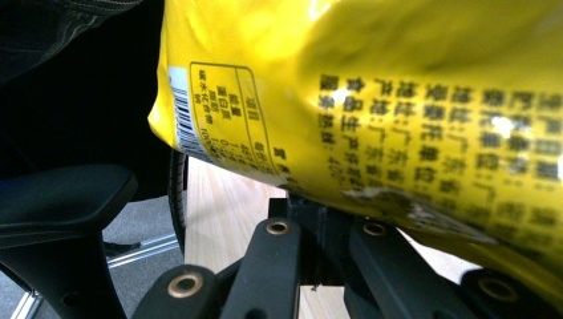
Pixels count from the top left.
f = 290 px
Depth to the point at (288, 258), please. Depth: 6.3 centimetres.
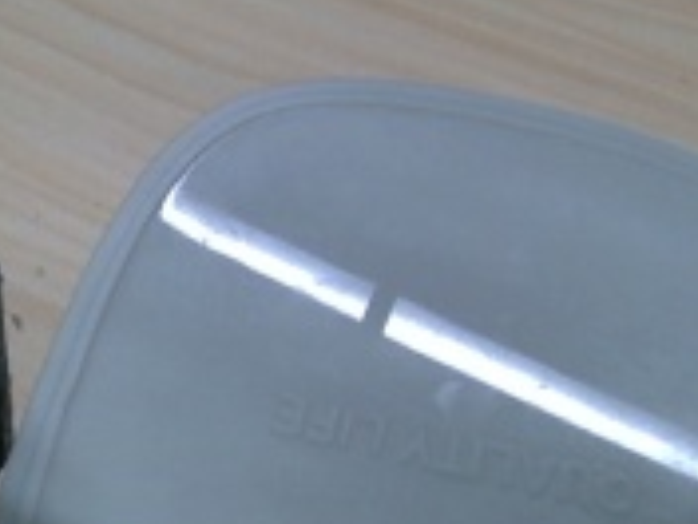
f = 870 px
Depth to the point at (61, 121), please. Depth: 21.8 centimetres.
